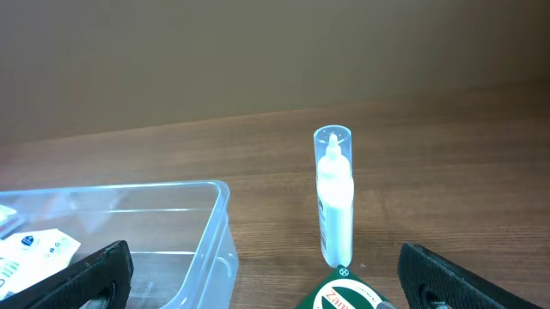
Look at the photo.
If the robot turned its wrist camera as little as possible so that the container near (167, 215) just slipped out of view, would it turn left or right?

right

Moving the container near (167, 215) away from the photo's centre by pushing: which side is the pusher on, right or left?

right

